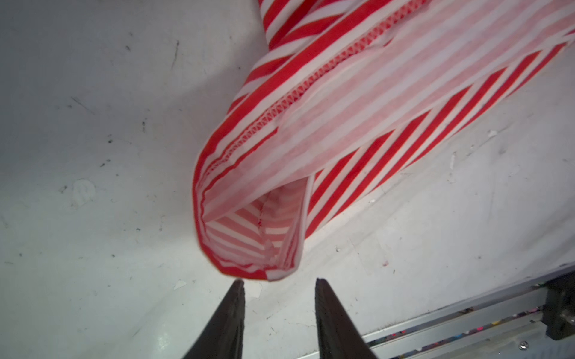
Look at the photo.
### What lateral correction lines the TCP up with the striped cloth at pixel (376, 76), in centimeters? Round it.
Close to 4 cm right.

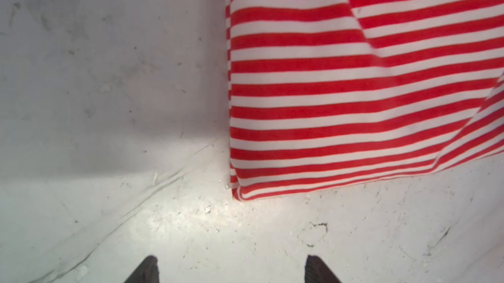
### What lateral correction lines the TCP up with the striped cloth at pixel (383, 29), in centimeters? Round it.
Close to 7 cm right.

